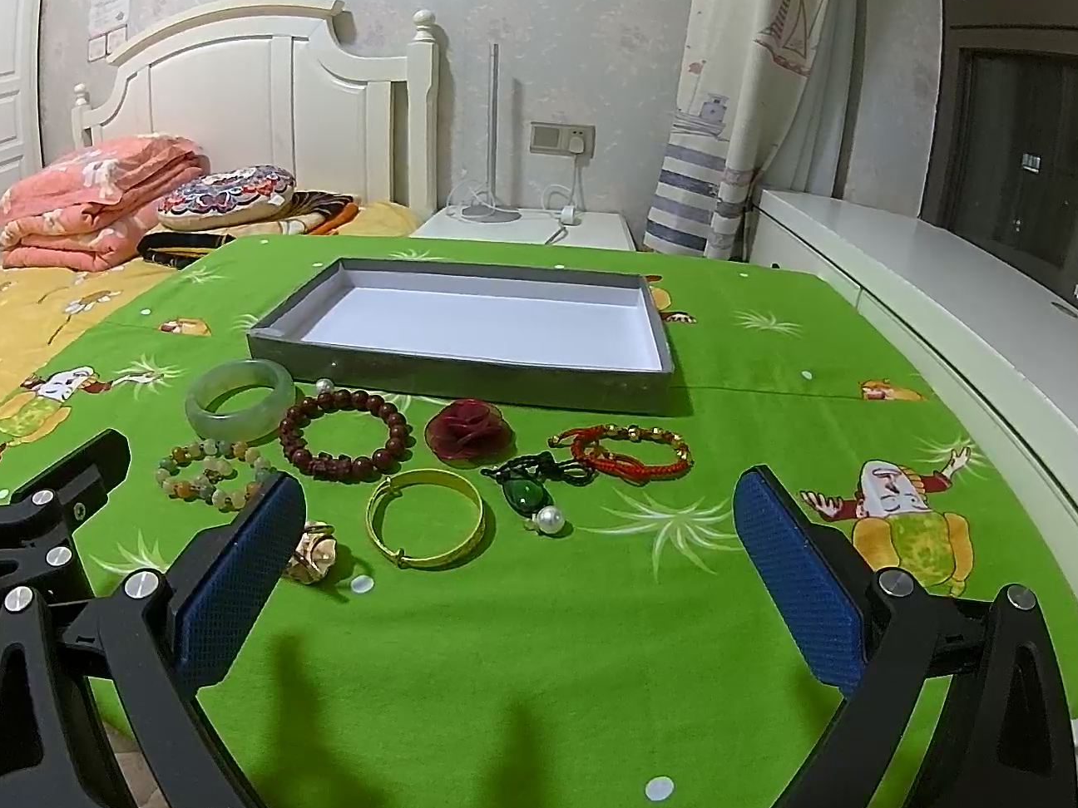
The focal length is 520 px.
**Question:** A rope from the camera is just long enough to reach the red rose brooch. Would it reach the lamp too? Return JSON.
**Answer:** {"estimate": "no"}

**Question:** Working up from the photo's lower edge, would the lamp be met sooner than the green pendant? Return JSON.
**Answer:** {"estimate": "no"}

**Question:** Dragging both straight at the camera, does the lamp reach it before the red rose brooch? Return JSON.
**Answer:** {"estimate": "no"}

